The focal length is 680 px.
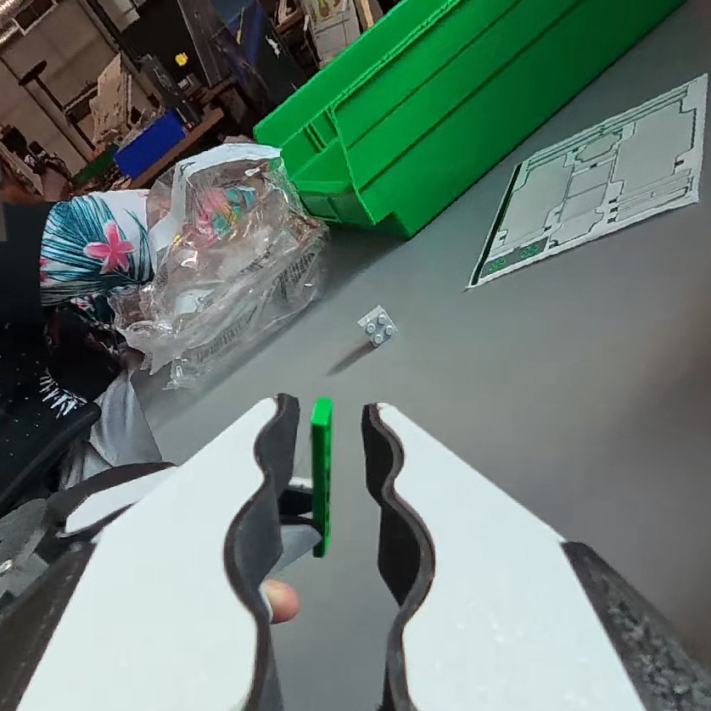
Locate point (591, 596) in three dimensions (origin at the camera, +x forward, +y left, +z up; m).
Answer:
(0.082, -0.029, -0.031)

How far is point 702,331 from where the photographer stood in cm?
25.6

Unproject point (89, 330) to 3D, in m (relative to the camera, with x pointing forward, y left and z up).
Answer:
(1.026, 0.397, 0.025)

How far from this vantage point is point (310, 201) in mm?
591

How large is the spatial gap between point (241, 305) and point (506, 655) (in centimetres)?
48.6

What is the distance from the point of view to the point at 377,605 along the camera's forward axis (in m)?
0.235

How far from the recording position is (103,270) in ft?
2.734

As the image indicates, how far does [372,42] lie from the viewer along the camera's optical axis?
670 millimetres

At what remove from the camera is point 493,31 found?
0.491 m

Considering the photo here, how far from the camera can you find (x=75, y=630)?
0.248 ft

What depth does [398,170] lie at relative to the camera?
0.489 meters

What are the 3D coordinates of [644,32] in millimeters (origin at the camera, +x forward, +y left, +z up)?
(542, -203, 218)

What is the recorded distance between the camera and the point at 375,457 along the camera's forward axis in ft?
0.411
